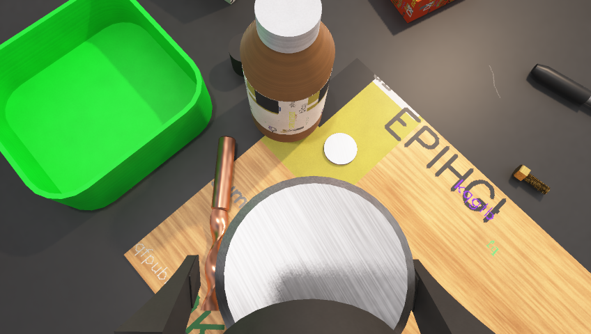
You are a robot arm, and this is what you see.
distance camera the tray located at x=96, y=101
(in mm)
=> about 276 mm
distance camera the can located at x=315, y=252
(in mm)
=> about 145 mm
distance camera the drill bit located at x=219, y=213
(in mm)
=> about 249 mm
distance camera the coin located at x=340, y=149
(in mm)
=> about 270 mm
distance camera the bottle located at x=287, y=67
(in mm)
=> about 191 mm
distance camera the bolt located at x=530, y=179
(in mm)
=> about 265 mm
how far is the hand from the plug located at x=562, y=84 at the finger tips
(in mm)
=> about 243 mm
